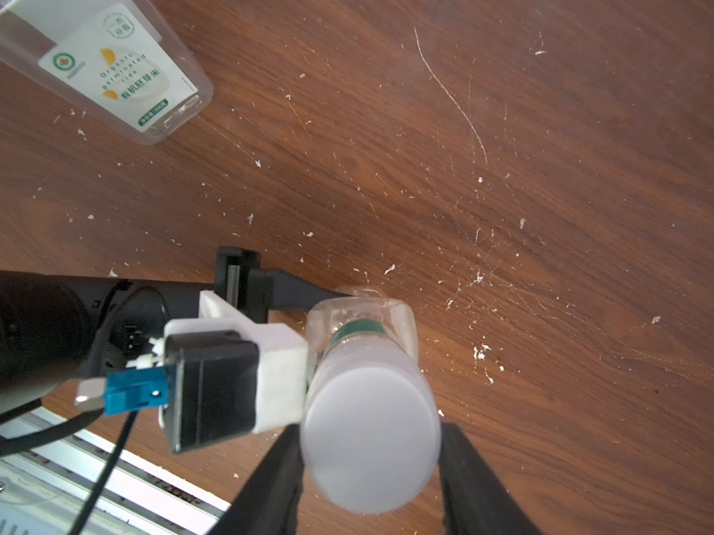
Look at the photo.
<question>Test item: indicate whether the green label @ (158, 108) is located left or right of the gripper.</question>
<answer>Left, as far as I can tell.</answer>
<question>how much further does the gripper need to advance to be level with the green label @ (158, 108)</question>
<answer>Looks like 21.4 cm.</answer>
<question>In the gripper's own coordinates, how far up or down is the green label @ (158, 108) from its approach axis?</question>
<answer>Move 8.9 cm up.</answer>
